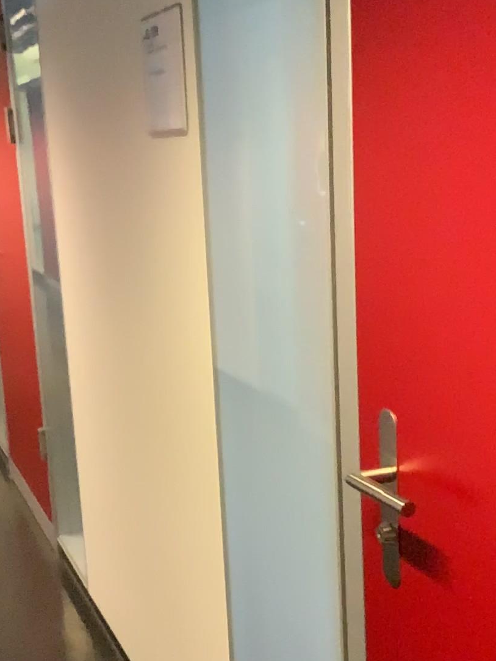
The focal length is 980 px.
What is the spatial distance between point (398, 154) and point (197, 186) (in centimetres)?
67

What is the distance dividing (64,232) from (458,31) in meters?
1.95

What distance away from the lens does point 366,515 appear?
135 centimetres

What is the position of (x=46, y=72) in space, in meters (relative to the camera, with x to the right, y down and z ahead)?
(-0.56, -0.72, 2.69)

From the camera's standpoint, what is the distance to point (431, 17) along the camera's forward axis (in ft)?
3.41

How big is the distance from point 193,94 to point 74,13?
0.88 m

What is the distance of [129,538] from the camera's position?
2.53 m

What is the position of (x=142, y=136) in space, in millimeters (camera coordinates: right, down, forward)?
(-218, -402, 2020)

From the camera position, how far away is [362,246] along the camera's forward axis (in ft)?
4.08

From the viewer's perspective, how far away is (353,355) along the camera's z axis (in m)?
1.32

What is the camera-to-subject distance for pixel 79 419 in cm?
299

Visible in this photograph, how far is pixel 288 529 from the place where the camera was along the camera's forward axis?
157 centimetres

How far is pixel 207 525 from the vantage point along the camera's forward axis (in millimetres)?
1934

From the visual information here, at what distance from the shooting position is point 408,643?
1.25 m

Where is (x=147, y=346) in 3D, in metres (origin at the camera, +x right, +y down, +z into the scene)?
(-0.23, 0.04, 2.19)
